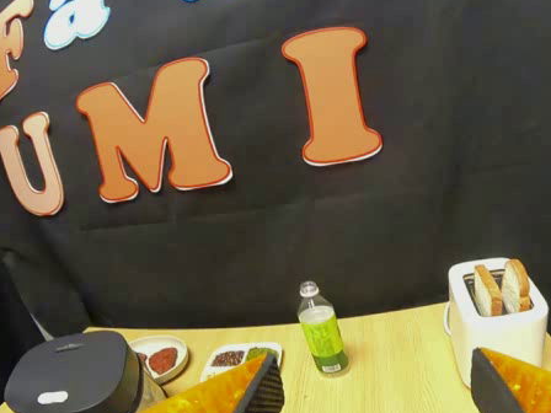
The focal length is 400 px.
1. At which pixel can you see the cooker, and how far away, in centimetres?
(75, 377), 47 centimetres
2. At which pixel can you see the white toaster, and how far away, in centimetres?
(498, 328), 42 centimetres
3. Where in the image do you see the green bottle, and how far from the camera (in centimetres)?
(321, 332), 63 centimetres
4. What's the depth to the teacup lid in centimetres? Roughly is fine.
No teacup lid visible.
